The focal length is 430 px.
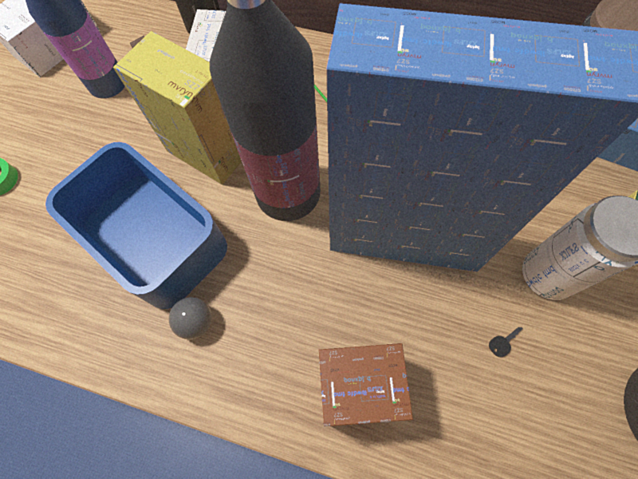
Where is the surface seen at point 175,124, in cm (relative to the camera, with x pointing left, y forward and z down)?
(16.4, 48.9, -13.2)

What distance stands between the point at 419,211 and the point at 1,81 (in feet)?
2.224

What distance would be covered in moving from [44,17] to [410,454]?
656mm

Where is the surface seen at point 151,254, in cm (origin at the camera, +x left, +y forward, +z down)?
(21.3, 54.6, 1.9)

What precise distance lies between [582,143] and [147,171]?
464 mm

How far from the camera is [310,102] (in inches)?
15.14

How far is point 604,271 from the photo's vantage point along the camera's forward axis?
15.89 inches

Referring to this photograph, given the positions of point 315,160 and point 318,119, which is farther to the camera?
point 318,119

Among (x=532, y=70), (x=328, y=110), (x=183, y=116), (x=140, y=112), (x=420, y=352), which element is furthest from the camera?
(x=140, y=112)

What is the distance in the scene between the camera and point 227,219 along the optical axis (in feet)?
1.851

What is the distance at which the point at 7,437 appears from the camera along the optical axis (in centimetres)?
125.5

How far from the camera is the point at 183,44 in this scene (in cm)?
68.0

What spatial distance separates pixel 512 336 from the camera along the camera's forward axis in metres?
0.495

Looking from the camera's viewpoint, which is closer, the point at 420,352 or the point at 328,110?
the point at 328,110

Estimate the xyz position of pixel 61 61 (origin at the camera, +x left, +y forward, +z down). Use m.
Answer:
(0.406, 0.675, -0.281)

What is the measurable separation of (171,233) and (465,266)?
1.224ft

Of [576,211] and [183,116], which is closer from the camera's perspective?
[183,116]

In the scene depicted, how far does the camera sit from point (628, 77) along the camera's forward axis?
244mm

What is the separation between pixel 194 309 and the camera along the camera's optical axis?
475mm

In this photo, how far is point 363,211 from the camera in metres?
0.422

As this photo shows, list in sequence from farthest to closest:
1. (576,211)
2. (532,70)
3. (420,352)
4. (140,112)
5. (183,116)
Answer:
(140,112)
(576,211)
(420,352)
(183,116)
(532,70)

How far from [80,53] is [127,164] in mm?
162

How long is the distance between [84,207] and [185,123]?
198 millimetres
